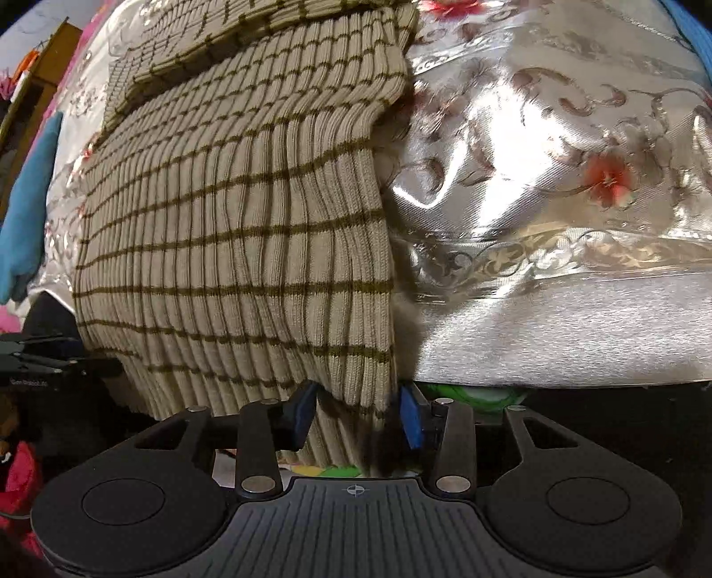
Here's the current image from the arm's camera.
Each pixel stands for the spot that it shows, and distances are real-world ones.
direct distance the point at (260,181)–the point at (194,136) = 7.7 centimeters.
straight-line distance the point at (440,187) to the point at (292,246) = 6.9 centimeters.
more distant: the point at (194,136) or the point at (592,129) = The point at (194,136).
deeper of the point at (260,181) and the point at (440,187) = The point at (260,181).
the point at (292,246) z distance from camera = 14.5 centimeters.
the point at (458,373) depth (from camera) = 13.2 centimeters.
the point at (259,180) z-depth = 14.9 centimeters.
